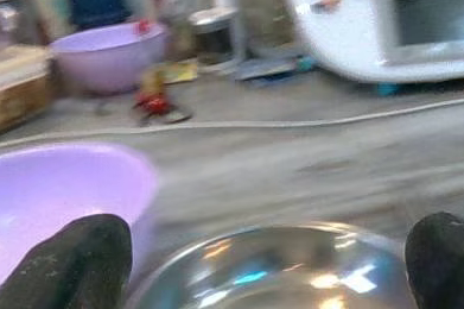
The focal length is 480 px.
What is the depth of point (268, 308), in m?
0.24
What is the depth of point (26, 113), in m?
0.53
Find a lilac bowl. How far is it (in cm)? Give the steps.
Pixel: (105, 58)
Endpoints: (63, 69), (164, 50)
Size in pixels = sqrt((164 - 63)^2 + (69 - 50)^2) = 103 px
Actual size: about 12.1 cm
Depth = focal length * actual size / size in pixels = 480 * 12.1 / 103 = 56.4 cm
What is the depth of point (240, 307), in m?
0.24
